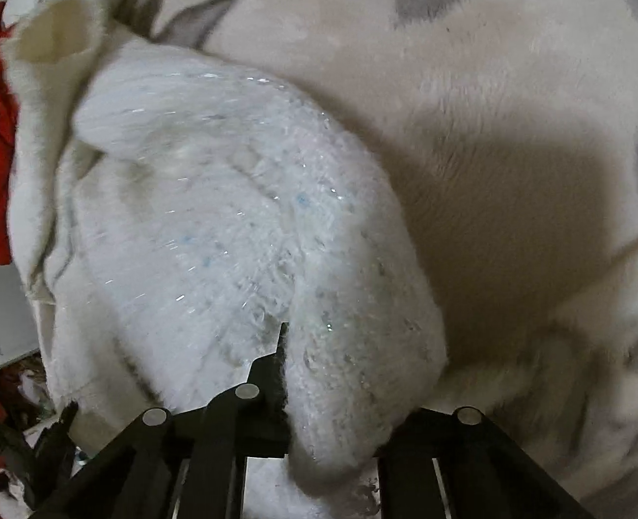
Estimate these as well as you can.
Input: Point column 253, row 108 is how far from point column 393, row 226? In cm, please. Just the number.
Output: 7.2
Input: What's the camera depth reading for point column 243, row 163? In cm, please. Just the number.
Output: 12.1
Input: Could you tell me how far apart point column 295, row 368 and point column 451, row 35 really are? In cm, please. Just the number.
Output: 13.2
Input: I want to know how far point column 451, row 35 is from the camera. In cm, please. Just the number.
Output: 8.7
Input: between point column 295, row 368 and point column 253, row 108 which is further from camera
Output: point column 253, row 108
Input: Which is nearer in depth, point column 226, row 212 or point column 445, row 275?
Output: point column 445, row 275
Input: How far back from the lens is point column 393, row 226? In cm, please. Just the number.
Output: 8.9
